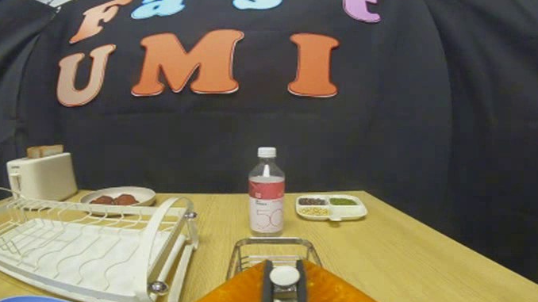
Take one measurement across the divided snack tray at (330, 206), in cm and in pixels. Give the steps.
Actual span ~ 16.6 cm
Opposite edges: (294, 208), (366, 208)
Span in the image = 366 - 294 = 72 px
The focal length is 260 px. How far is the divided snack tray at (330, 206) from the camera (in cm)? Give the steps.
Distance = focal length * actual span / span in the image = 260 * 16.6 / 72 = 59.9 cm
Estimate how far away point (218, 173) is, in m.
0.76
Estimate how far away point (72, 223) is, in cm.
39.5
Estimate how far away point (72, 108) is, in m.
0.64
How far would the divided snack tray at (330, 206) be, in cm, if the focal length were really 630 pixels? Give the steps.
Distance = focal length * actual span / span in the image = 630 * 16.6 / 72 = 145.2 cm
